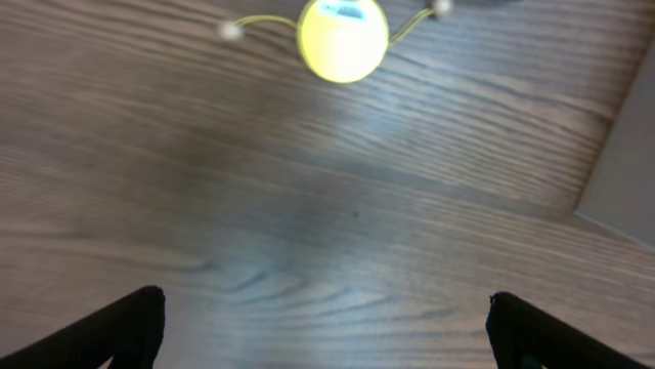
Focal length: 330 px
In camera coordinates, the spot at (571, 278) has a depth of 24.2cm.
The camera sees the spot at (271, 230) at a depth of 22.8cm.
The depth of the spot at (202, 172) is 21.7cm.
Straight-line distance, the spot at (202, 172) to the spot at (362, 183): 10.6cm.
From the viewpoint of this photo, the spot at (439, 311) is 24.7cm away.
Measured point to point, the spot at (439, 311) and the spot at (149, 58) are 26.0cm apart.
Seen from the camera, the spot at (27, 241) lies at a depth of 22.7cm.
